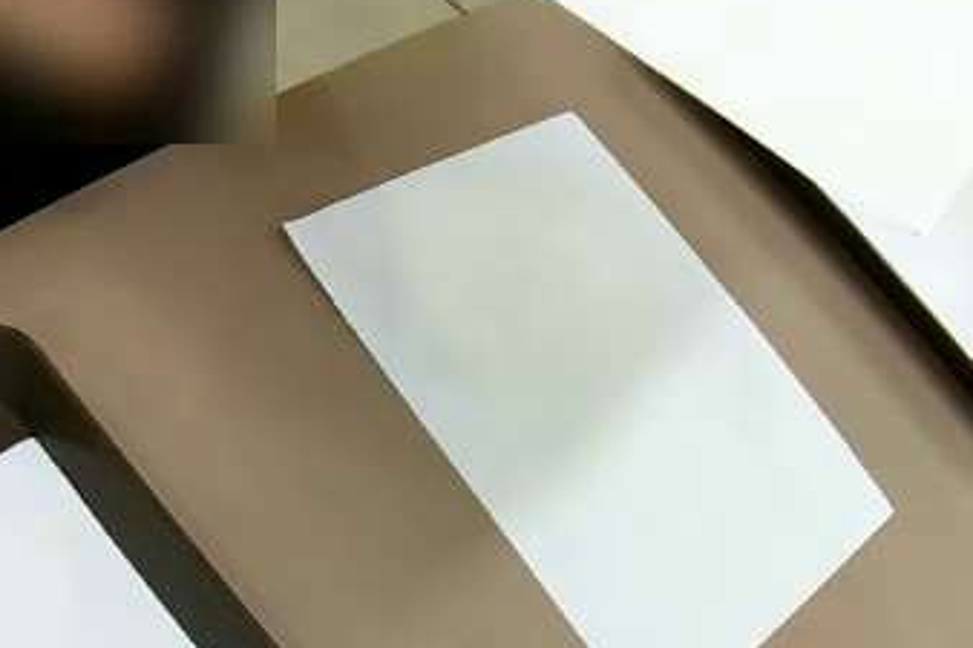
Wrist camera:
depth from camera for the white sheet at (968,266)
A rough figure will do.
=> 63 centimeters
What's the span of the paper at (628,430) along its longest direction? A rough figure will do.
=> 30 centimeters
